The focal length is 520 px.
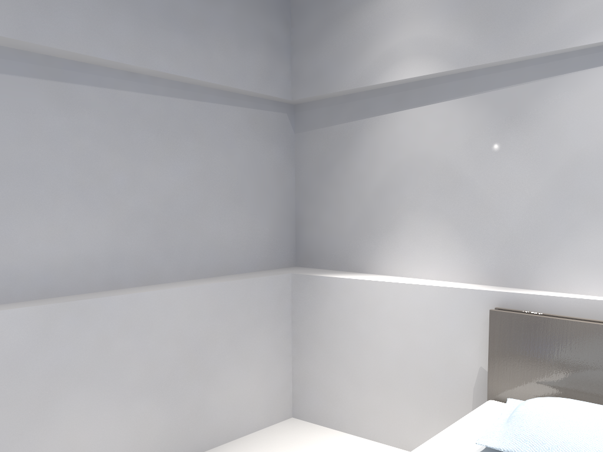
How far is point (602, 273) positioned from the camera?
230 cm

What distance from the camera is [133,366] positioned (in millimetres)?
2506

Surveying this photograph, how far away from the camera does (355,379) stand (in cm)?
296

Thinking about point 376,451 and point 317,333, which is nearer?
point 376,451

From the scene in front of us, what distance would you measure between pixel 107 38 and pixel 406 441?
99.4 inches

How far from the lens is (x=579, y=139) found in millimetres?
2347

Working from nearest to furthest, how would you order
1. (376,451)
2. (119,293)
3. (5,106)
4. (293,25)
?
1. (5,106)
2. (119,293)
3. (376,451)
4. (293,25)

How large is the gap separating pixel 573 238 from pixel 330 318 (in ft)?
4.44

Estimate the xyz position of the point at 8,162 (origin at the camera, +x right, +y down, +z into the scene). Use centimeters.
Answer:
(-126, -27, 224)

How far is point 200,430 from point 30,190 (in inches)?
58.4

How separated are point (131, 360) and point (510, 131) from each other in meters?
2.14

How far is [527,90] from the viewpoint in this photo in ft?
8.17

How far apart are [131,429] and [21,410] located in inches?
20.8

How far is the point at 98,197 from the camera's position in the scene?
8.33 ft

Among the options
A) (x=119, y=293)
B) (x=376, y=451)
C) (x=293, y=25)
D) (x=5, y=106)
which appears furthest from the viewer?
(x=293, y=25)

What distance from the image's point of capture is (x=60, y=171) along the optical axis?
241cm

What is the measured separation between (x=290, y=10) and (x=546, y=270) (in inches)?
86.9

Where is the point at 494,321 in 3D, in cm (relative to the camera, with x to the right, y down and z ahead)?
(89, 44, 241)

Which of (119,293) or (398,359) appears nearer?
(119,293)

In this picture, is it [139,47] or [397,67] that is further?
[397,67]

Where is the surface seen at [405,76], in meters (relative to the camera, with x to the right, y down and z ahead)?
(0.57, -0.82, 2.84)

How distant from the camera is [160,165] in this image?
2.78 meters

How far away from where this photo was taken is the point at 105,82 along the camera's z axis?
2.55 m
